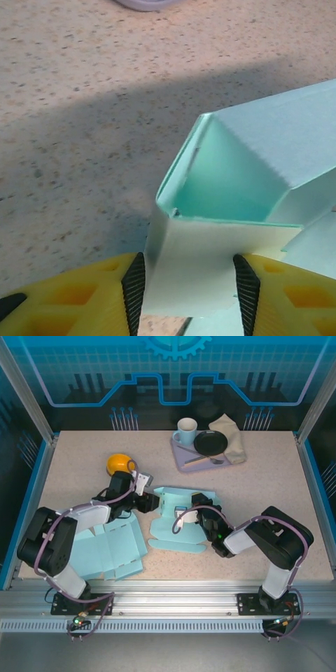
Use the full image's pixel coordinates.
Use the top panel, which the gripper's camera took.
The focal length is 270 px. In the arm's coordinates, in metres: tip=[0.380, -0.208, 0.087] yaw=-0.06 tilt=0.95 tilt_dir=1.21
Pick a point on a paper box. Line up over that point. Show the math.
Paper box: at (258, 140)
Spot straight below the gripper: (191, 268)
Error right in the image ≈ 0.014 m
Error up in the image ≈ 0.040 m
Image right, in the arm's axes = (cos(yaw), sin(yaw)) = (cos(-0.06), sin(-0.06)) = (0.998, -0.060)
Image up, in the arm's axes = (-sin(yaw), cos(yaw)) = (0.060, 0.998)
Move = error right × image right + error up × image up = 0.014 × (0.998, -0.060) + 0.040 × (0.060, 0.998) = (0.016, 0.039) m
Target = tip + move = (0.380, -0.208) + (0.016, 0.039) = (0.396, -0.169) m
Length of the move = √(0.016² + 0.039²) = 0.042 m
Lined up to begin with (within 0.02 m)? 0.042 ≥ 0.02, so no
